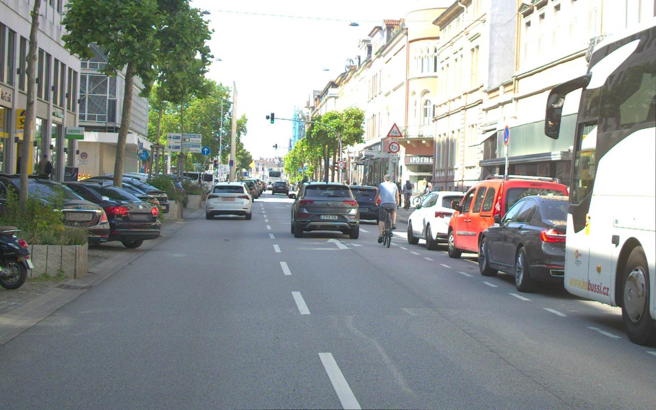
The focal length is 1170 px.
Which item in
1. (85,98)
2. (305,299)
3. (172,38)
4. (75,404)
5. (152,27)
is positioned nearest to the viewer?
(75,404)

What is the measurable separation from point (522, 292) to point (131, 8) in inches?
629

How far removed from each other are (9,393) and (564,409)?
3.98m

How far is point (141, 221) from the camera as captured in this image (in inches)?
999

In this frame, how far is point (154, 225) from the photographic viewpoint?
84.1ft

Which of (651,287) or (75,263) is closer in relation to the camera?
(651,287)

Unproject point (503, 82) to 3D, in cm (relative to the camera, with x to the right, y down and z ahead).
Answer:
(921, -607, 6060)

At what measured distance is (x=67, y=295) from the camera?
16.1 metres

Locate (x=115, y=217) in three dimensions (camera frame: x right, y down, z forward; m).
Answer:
(-4.12, 0.33, 22.98)

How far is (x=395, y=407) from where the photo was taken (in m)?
8.16

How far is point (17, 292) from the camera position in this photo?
15886 mm

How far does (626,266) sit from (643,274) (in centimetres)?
50

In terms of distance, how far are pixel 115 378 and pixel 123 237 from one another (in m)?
16.0

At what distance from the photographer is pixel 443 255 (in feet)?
86.5

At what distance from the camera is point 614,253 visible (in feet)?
42.5

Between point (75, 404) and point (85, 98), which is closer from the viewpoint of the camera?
point (75, 404)

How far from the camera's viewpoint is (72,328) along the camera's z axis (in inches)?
487

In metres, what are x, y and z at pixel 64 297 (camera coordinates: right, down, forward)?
(-3.51, 1.29, 15.74)

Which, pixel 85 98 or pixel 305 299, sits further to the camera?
pixel 85 98

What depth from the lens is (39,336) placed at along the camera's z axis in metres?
11.7

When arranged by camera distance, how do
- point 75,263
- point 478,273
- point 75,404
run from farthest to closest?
point 478,273 → point 75,263 → point 75,404

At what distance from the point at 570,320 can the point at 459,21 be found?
2404 inches

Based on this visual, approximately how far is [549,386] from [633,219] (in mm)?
3808
